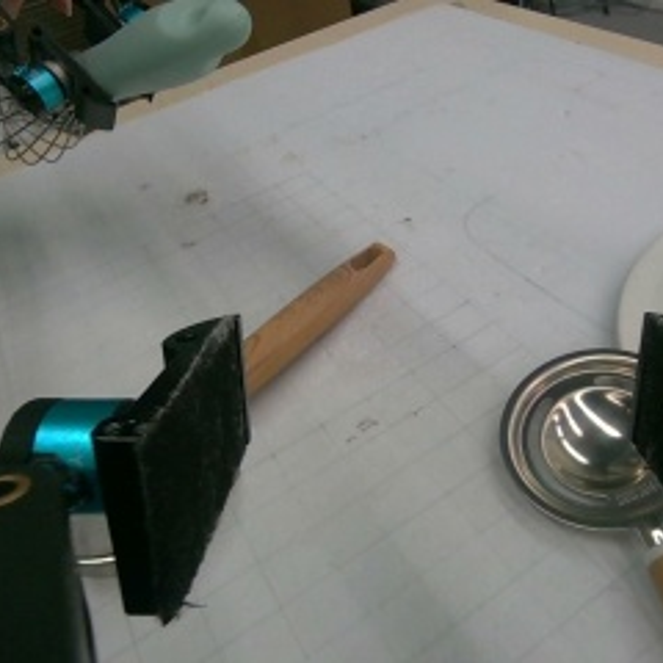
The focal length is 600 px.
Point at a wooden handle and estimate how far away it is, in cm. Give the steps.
Pixel: (310, 313)
Endpoints: (299, 297), (328, 330)
Size in the image = √((328 - 299)² + (330 - 297)²) = 44 px
True size ≈ 2.1 cm
Distance from the camera = focal length · true size / size in the image = 600 · 2.1 / 44 = 28.6 cm
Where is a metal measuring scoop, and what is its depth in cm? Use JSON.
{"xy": [575, 462], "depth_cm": 21.6}
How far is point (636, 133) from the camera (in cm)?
38.2
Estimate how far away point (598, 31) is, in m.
0.505
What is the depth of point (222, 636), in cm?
20.2
